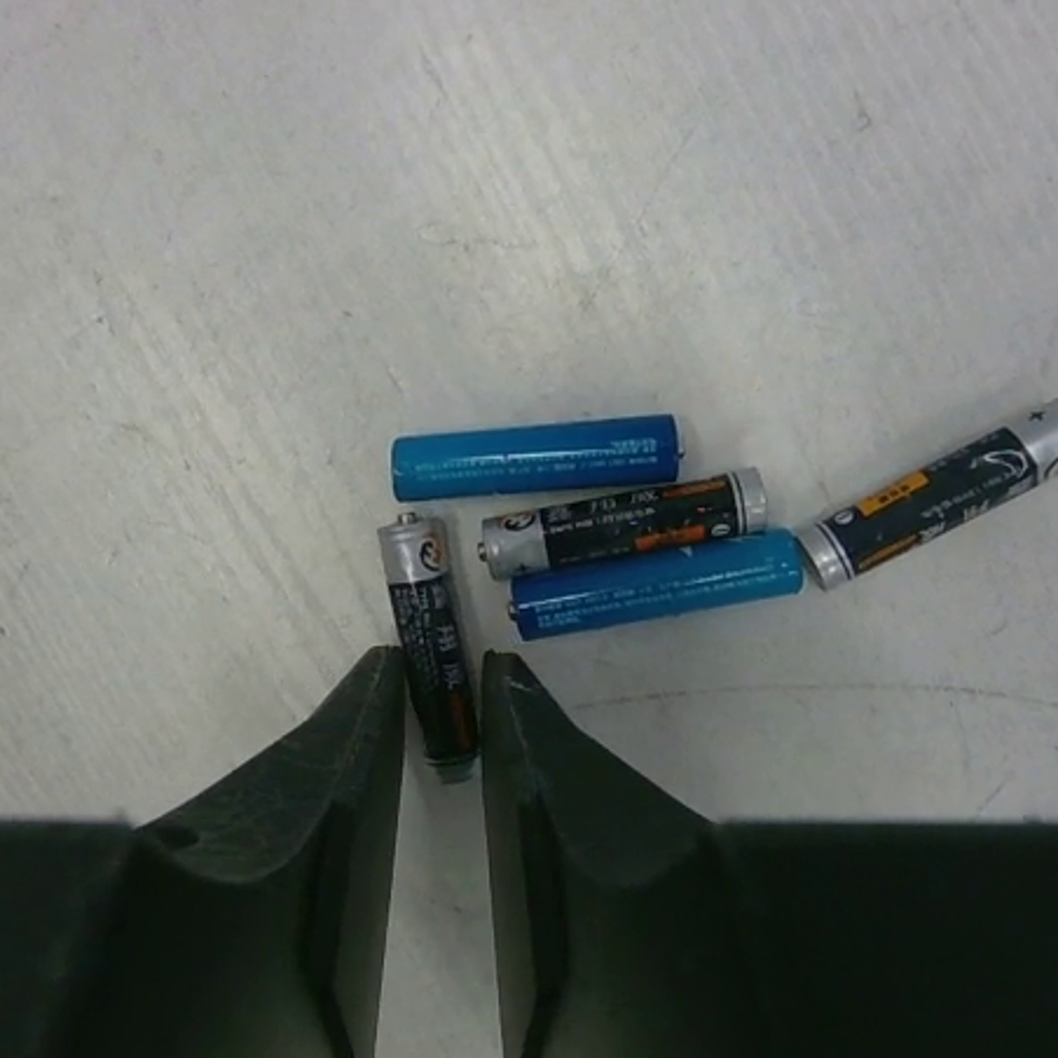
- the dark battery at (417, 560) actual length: 44 mm
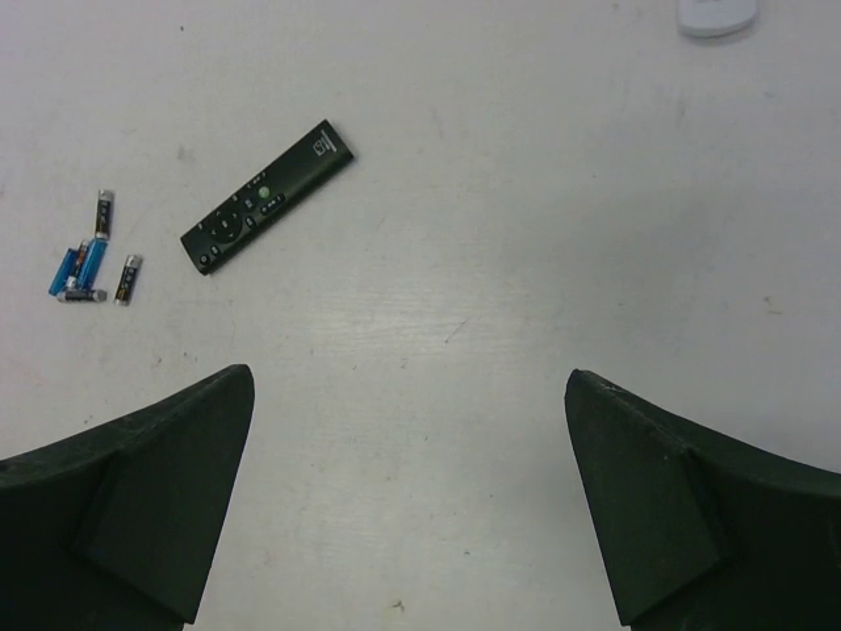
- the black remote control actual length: 149 mm
